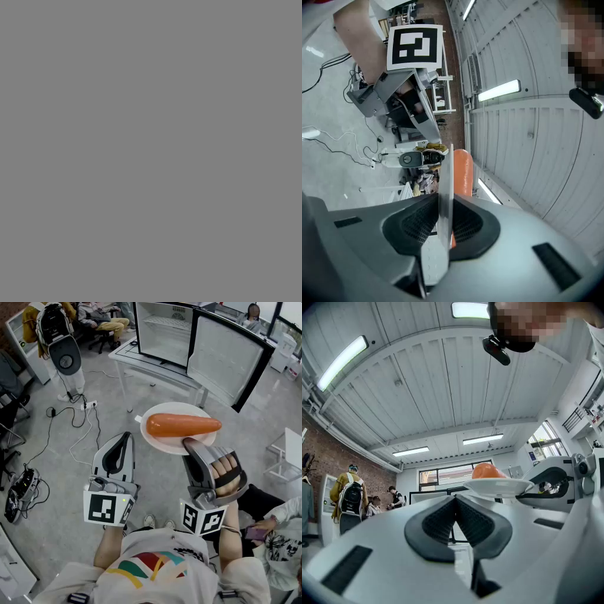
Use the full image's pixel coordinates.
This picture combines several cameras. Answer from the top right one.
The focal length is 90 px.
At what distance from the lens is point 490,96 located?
163.0 cm

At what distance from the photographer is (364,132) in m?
1.080

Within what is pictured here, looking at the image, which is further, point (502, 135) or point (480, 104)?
point (480, 104)

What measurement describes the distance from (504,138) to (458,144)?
178.0 cm

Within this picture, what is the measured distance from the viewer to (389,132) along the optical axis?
2.102 metres

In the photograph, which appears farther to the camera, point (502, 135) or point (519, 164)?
point (502, 135)

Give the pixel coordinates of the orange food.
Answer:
(463, 173)

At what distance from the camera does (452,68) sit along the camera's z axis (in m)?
2.590

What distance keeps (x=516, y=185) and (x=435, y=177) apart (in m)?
2.346

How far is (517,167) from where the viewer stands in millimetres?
1708

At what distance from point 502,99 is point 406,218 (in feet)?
7.916

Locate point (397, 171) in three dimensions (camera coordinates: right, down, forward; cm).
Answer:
(-163.3, 61.9, 232.3)

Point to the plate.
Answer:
(444, 194)

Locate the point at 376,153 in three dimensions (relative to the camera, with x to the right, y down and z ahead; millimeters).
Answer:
(-1510, 57, 1384)

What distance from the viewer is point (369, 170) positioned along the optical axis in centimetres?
111.0

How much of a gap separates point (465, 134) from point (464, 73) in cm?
215.6

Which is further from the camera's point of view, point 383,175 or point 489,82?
point 489,82

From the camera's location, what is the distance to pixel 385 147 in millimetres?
1785

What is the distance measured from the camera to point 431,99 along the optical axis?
268.4 centimetres
